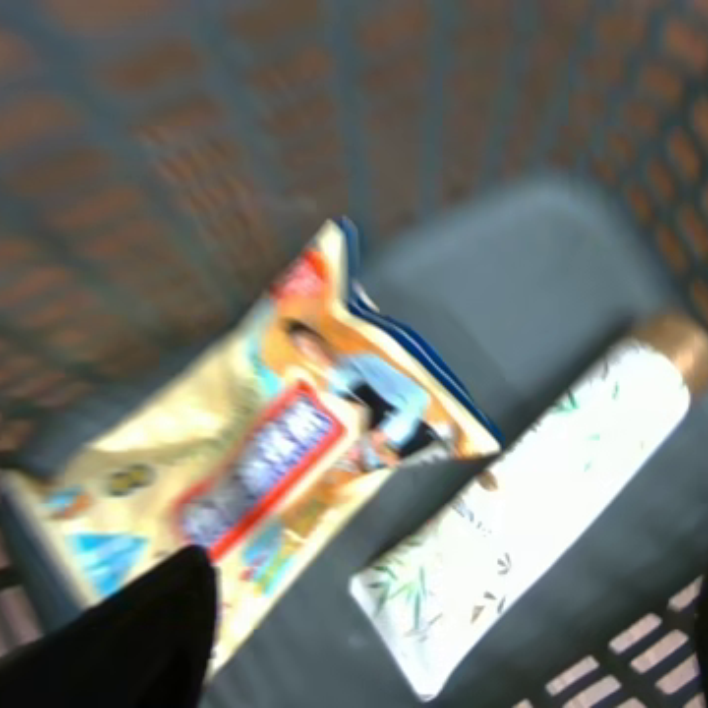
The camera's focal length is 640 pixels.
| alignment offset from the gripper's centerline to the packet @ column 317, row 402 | left 5.6 cm, down 7.0 cm |
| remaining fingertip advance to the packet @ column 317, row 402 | 17.3 cm |
